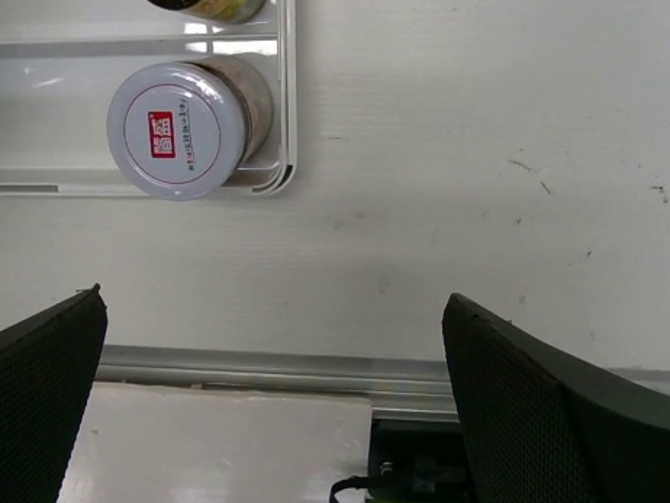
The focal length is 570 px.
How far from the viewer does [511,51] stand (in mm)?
329

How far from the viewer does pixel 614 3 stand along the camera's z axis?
31.9cm

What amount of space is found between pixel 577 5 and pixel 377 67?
11.4cm

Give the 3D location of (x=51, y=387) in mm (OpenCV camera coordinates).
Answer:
(-59, 29, 115)

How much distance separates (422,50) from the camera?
33.0 cm

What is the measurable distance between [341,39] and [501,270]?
7.04 inches

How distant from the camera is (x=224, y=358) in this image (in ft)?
1.364

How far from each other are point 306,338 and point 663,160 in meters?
0.252

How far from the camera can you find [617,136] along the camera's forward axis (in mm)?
346

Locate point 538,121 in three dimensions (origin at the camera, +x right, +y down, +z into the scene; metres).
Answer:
(0.121, -0.078, 0.344)

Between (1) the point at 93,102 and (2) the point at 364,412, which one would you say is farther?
(2) the point at 364,412

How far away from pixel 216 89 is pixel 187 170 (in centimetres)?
3.8

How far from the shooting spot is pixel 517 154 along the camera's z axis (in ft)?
1.153

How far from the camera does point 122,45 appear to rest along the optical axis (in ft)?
1.069

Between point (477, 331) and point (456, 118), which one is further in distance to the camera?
point (456, 118)

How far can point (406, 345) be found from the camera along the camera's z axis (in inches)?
15.91

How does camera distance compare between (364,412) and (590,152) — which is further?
(364,412)

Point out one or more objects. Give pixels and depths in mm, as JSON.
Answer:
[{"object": "bench", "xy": [485, 103], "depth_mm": 341}]
